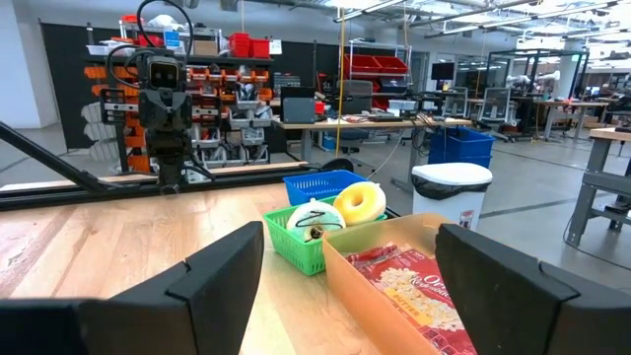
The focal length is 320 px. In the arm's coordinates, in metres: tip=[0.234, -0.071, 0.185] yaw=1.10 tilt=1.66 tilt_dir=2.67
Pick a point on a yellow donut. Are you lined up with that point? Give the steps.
Yellow donut: pixel (360, 202)
Where the gripper would land if lowered vertically: below the image
Error right in the image ≈ 0.057 m
Error up in the image ≈ 0.358 m
Image right, in the arm's axes = (cos(yaw), sin(yaw)) = (cos(1.10), sin(1.10)) = (0.454, 0.891)
Image up, in the arm's axes = (-sin(yaw), cos(yaw)) = (-0.891, 0.454)
Move = error right * image right + error up * image up = 0.057 * (0.454, 0.891) + 0.358 * (-0.891, 0.454) = (-0.293, 0.213) m
New position = tip + move = (0.234, -0.071) + (-0.293, 0.213) = (-0.059, 0.142) m
Length of the move = sqrt((-0.293)^2 + 0.213^2) = 0.362 m
Lined up (within 0.02 m)? 0.362 >= 0.02, so no
